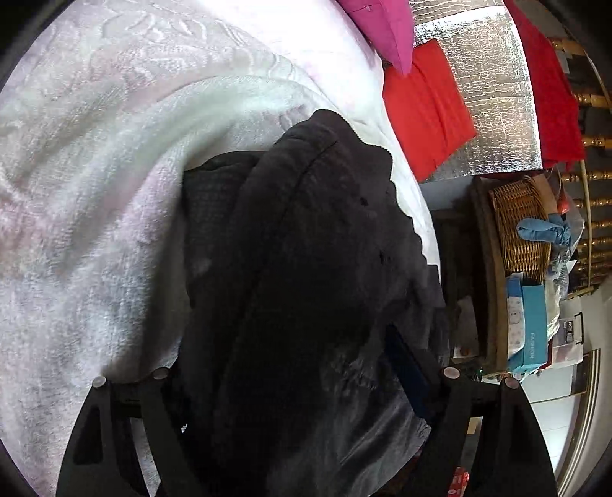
**Question:** Point to a red cloth, then give the depth in cm.
**Answer:** (425, 107), 51.1 cm

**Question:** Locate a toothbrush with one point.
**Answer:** I don't see the toothbrush anywhere in the frame.

